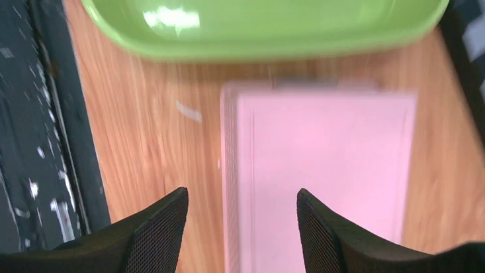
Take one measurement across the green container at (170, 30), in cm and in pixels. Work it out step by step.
Real span ≈ 30.8 cm
Edges: (102, 30), (429, 30)
Span in the image = 429 - 102 = 327 px
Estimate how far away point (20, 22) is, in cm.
28.4
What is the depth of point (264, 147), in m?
0.274
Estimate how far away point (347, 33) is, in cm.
35.0
